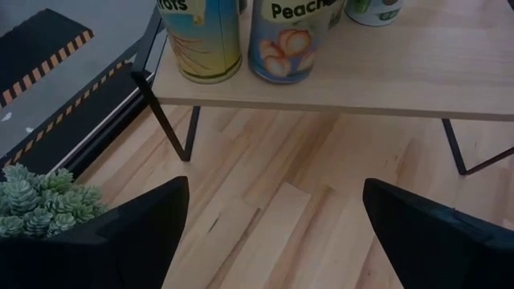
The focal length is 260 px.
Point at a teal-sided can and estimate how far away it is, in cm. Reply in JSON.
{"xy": [290, 21], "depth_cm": 19.8}
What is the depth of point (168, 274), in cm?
30.9
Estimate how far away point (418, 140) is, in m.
0.396
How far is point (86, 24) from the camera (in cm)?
175.1
